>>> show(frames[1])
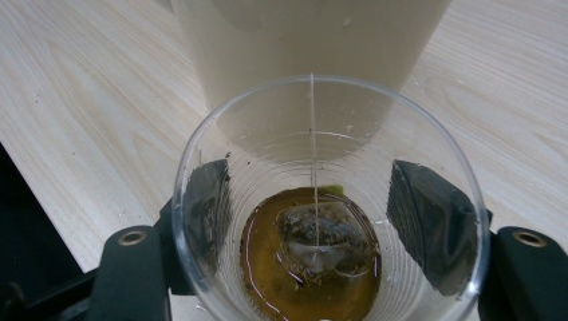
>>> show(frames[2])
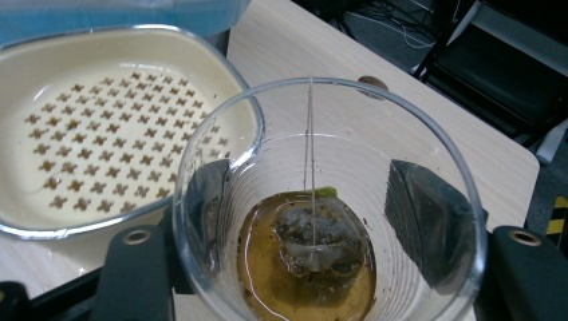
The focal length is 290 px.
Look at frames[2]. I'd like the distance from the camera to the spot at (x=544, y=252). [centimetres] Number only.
6.3
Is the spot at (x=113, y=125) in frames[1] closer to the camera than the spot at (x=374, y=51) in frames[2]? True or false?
true
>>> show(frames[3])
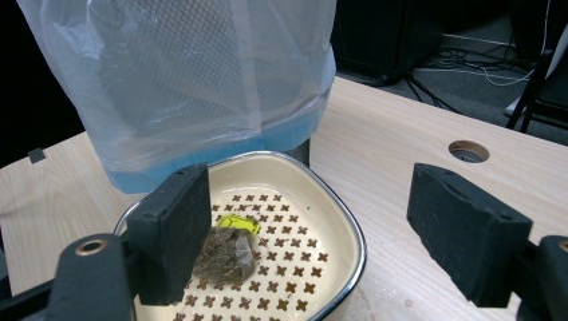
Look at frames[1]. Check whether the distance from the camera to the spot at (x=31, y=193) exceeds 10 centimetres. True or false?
true
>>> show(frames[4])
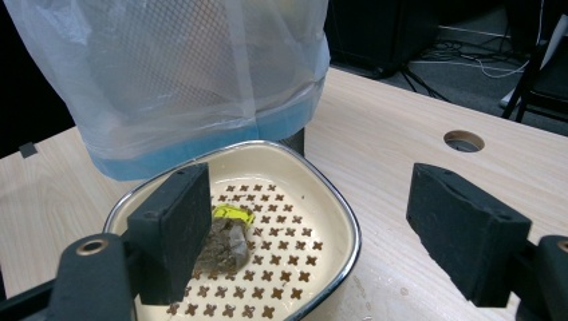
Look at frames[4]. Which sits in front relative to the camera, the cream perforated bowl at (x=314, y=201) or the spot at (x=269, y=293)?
spot at (x=269, y=293)
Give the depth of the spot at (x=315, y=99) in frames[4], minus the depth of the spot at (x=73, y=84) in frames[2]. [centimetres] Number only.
8.1
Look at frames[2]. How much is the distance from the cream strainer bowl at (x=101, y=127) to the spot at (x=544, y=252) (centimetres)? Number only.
20.7
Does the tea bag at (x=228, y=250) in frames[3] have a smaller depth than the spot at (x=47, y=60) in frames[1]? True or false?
true
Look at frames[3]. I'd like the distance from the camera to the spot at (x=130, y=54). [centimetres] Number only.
17.5
